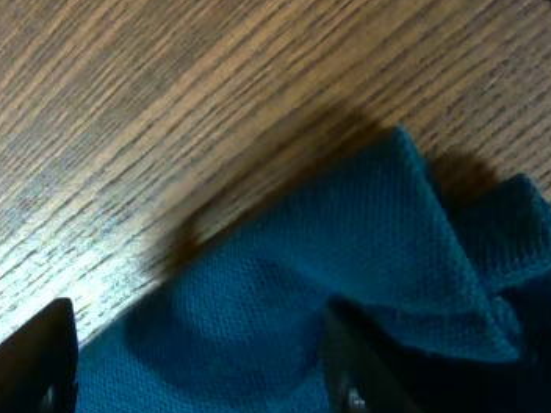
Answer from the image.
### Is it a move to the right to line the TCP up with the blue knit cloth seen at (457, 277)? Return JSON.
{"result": true}

